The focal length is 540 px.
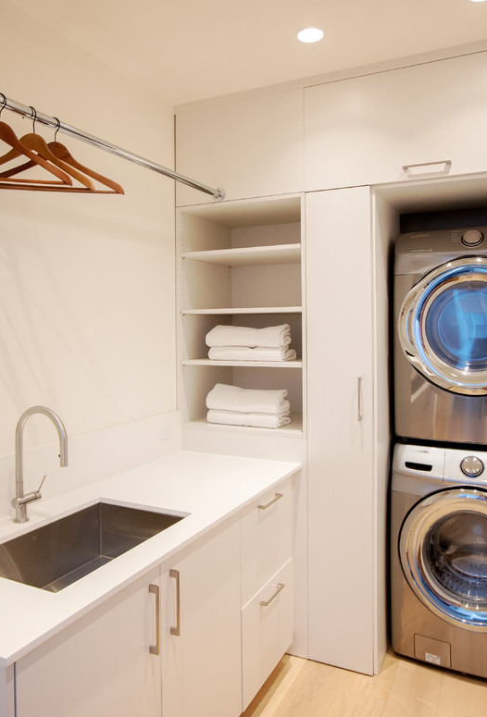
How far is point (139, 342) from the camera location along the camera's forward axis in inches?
90.7

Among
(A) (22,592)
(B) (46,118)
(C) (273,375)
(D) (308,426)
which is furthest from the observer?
(C) (273,375)

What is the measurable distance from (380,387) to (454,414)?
31cm

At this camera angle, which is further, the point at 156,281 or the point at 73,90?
the point at 156,281

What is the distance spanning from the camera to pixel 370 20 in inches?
73.1

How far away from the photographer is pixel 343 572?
2.18m

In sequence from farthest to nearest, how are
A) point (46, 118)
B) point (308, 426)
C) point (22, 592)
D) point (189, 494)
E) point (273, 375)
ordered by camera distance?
point (273, 375) > point (308, 426) > point (189, 494) > point (46, 118) > point (22, 592)

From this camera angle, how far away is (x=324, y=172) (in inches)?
87.2

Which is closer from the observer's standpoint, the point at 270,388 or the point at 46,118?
the point at 46,118

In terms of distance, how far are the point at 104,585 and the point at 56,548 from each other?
21.6 inches

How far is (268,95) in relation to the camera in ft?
7.65

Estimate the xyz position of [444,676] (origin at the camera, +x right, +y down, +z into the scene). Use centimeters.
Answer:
(83, 131, 216)

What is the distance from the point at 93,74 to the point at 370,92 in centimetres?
105

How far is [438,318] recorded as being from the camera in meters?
2.23

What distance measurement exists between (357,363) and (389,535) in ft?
2.57

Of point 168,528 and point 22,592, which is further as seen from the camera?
point 168,528

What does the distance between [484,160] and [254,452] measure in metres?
1.43

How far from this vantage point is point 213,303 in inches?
110

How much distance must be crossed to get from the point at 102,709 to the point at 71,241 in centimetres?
147

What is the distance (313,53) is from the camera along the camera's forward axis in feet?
6.79

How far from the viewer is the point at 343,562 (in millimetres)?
2185

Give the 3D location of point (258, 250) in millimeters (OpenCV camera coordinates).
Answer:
(65, -457, 2337)

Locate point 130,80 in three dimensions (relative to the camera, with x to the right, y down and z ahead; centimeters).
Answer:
(-46, -112, 226)
